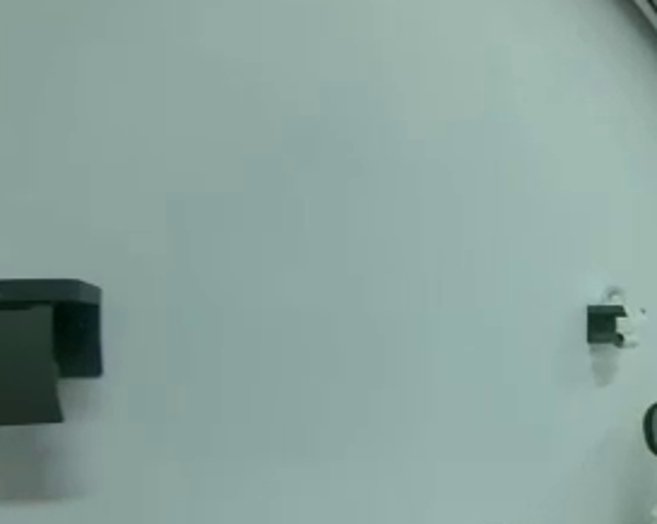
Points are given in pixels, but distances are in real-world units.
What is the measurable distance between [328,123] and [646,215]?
1.147 meters

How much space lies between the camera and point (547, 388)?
0.665 metres

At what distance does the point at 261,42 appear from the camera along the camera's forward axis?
56.0cm

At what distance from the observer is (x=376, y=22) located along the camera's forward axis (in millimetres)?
641

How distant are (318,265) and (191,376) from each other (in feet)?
0.732

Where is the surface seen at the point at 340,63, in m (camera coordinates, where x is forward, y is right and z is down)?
(0.603, 0.002, -0.325)

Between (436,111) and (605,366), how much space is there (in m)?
0.794

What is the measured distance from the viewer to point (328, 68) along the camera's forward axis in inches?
23.37

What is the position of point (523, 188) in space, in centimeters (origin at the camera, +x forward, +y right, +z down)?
(72.0, 40.7, -17.9)

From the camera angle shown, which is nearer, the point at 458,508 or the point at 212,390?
the point at 212,390

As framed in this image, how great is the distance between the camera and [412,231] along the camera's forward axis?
23.80 inches

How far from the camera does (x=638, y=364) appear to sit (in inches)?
32.80

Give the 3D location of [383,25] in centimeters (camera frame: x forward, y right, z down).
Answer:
(64.5, 7.0, -43.9)

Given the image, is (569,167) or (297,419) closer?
(297,419)

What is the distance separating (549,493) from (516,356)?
381 millimetres

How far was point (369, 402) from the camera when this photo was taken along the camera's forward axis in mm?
530

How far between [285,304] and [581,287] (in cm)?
72.0

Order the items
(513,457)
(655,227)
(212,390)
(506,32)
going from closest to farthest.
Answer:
(212,390) → (513,457) → (506,32) → (655,227)

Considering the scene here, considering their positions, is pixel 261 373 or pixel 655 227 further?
pixel 655 227

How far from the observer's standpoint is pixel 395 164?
2.009ft

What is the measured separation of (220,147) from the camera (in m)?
0.521

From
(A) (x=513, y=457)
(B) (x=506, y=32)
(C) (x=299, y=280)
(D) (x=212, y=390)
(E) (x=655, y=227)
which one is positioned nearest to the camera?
(D) (x=212, y=390)

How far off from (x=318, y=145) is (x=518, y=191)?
0.433 m
